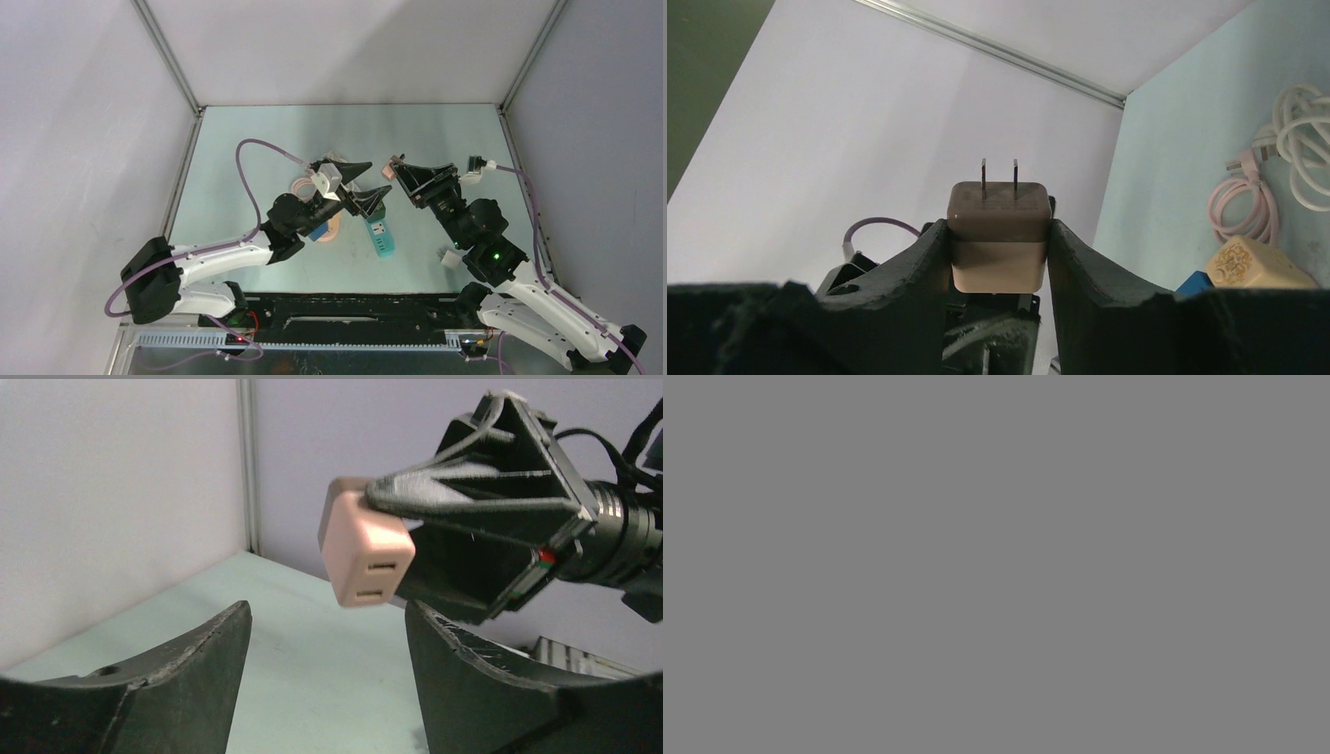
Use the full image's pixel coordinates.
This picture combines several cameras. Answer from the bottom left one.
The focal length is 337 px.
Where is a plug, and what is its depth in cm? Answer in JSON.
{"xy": [368, 554], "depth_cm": 12.5}
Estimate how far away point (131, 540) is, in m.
0.639
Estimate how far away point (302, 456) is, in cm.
76.7
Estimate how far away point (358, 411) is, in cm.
66.1
